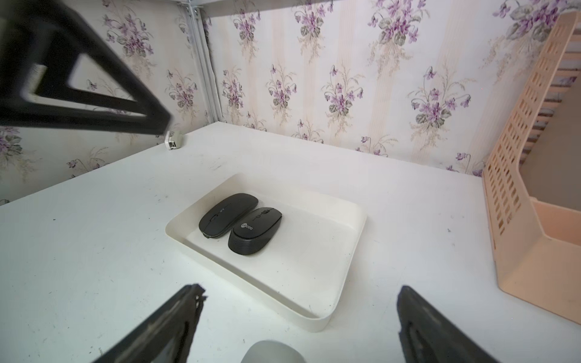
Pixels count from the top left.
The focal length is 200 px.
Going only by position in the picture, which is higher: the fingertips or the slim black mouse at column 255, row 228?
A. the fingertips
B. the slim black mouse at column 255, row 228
B.
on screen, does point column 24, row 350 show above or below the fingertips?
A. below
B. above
A.
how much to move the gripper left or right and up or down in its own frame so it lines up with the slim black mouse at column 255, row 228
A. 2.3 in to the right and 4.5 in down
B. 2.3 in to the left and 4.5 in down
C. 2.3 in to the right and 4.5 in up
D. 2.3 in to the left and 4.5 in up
B.
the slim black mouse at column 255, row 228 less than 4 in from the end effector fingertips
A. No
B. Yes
A.
